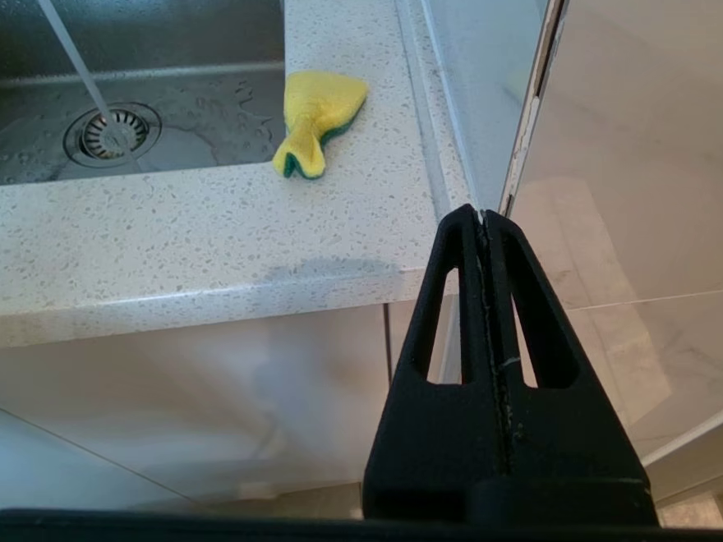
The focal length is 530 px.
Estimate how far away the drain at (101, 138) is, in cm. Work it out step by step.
Physical size: about 12.6 cm
Endpoints: (65, 149), (160, 121)
Size in the image = sqrt((160 - 65)^2 + (149 - 121)^2) = 99 px
Distance from the camera = focal length * physical size / size in the image = 530 * 12.6 / 99 = 67.5 cm
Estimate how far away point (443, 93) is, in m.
0.348
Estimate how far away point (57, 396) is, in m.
0.374
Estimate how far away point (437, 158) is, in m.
0.328
